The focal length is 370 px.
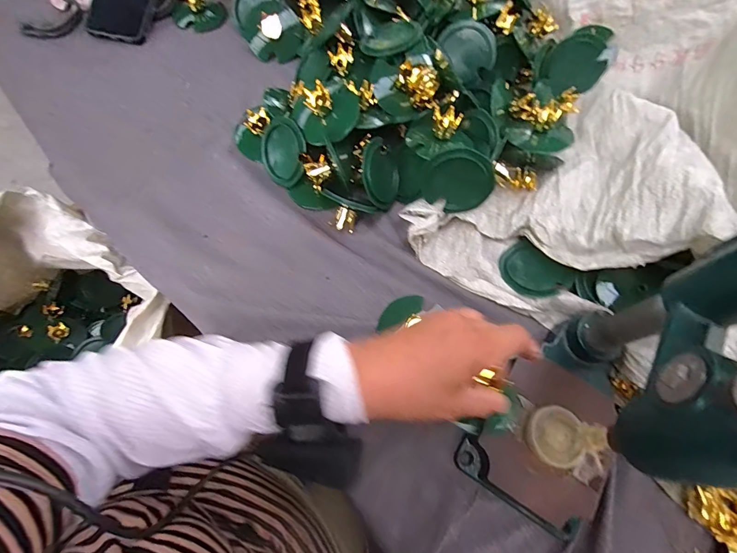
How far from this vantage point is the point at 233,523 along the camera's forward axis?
328 millimetres

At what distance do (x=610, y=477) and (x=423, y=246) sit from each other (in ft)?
0.936

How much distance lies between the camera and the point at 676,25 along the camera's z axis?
46.8 cm

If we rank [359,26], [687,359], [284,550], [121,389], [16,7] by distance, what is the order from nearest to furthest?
[687,359], [121,389], [284,550], [359,26], [16,7]

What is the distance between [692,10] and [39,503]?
0.766 metres

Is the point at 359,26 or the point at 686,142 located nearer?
the point at 686,142

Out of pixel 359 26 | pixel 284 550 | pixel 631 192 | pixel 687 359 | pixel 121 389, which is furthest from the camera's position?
pixel 359 26

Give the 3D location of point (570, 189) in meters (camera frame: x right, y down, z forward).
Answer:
(0.232, -0.101, 0.423)

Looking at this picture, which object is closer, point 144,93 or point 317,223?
point 317,223

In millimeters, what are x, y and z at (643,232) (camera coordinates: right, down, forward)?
(268, -43, 358)

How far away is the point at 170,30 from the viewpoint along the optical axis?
1.784 ft

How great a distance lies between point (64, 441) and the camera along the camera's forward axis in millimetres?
209

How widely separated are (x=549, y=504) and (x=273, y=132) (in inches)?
18.38

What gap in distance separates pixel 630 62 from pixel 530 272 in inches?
14.03

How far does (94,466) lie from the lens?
224 mm

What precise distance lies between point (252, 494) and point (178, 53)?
584mm

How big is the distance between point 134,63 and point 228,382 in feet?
1.734

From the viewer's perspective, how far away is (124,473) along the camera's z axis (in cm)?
24.3

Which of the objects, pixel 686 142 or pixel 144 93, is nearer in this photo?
pixel 686 142

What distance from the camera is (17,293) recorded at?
0.717 metres

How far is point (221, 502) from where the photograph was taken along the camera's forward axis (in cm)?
33.0

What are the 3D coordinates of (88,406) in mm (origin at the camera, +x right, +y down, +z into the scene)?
(-167, 78, 220)

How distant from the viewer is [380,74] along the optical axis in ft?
1.438
